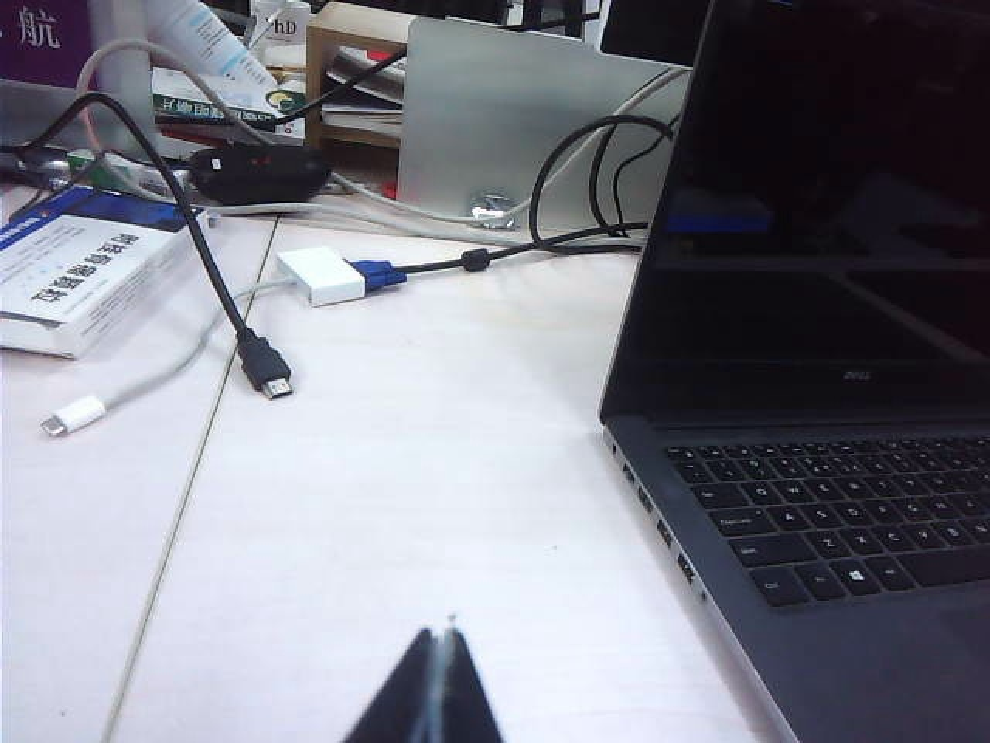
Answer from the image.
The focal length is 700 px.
Lining my fingers up with the keyboard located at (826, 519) takes a sideways move of 160 millimetres right.
Depth-wise, along the approach, the keyboard lies in front of the fingers by 198 millimetres.
